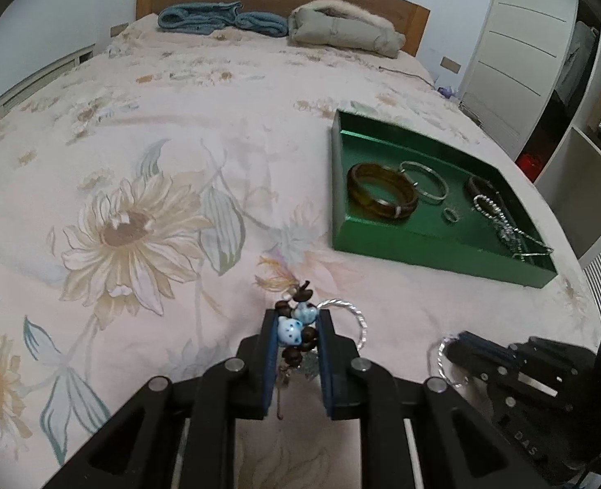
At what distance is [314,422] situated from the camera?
0.365 feet

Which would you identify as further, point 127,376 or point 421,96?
point 421,96

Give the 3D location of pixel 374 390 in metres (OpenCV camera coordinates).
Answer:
(0.023, 0.045, 0.066)

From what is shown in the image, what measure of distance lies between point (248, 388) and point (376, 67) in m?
1.203

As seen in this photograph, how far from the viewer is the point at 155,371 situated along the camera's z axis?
0.108 meters

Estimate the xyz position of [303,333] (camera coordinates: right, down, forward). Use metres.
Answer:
(0.001, 0.039, 0.106)

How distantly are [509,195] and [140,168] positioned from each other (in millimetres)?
502

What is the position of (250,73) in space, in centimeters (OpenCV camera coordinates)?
(-11.0, -38.2, 46.3)

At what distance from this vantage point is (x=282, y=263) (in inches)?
6.71

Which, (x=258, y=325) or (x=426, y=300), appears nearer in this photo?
(x=258, y=325)

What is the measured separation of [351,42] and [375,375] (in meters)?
1.229

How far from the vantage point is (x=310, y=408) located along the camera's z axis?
0.116 meters

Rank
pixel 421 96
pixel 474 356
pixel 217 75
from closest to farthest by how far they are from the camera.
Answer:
pixel 474 356
pixel 217 75
pixel 421 96

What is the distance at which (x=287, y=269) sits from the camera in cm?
16.8

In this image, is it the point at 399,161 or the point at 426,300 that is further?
the point at 399,161

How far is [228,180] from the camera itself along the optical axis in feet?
0.694

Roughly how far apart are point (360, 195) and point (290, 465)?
21.3 centimetres

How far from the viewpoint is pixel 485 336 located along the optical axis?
160 mm

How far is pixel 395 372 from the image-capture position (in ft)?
0.445

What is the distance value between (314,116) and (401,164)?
0.478 feet

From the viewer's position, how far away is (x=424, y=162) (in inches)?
12.63

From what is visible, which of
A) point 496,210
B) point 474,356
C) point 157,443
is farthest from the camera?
point 496,210

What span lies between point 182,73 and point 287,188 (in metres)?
0.494
